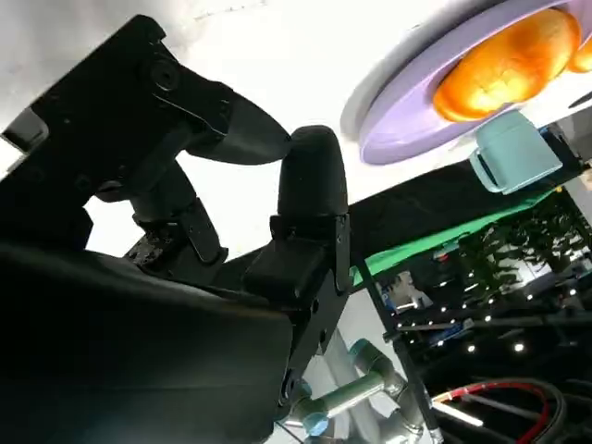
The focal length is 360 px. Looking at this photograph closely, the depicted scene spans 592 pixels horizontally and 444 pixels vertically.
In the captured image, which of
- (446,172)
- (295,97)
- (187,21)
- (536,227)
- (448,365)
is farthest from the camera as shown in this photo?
(448,365)

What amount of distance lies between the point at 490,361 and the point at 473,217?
15.953 feet

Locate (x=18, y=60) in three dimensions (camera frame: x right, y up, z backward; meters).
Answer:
(-0.102, 0.060, -0.131)

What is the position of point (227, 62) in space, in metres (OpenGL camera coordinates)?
(-0.034, 0.080, -0.177)

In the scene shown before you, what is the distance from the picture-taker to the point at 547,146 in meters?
0.470

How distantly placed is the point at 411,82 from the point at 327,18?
8.1 cm

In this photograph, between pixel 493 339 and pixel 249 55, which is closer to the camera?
pixel 249 55

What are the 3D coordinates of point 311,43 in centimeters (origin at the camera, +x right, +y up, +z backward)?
(0.8, 9.5, -18.9)

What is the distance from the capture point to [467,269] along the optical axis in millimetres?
4170

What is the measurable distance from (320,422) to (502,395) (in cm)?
429.1

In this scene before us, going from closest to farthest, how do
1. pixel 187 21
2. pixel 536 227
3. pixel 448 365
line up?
pixel 187 21 → pixel 536 227 → pixel 448 365

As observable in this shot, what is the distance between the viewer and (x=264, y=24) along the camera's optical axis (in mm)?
164

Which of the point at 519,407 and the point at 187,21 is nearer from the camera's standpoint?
the point at 187,21

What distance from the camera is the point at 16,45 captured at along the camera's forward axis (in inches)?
4.96

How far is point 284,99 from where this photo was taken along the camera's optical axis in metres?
0.230

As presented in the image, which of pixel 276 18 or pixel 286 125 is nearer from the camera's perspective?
pixel 276 18

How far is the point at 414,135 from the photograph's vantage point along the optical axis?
375 mm

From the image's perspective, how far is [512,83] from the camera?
0.247 m

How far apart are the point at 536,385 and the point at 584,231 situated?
70.66 inches

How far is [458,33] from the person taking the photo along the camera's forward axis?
21.2cm

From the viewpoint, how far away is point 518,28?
234mm

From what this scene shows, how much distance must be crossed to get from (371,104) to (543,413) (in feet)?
16.285

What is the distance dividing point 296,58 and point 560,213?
4.634 m
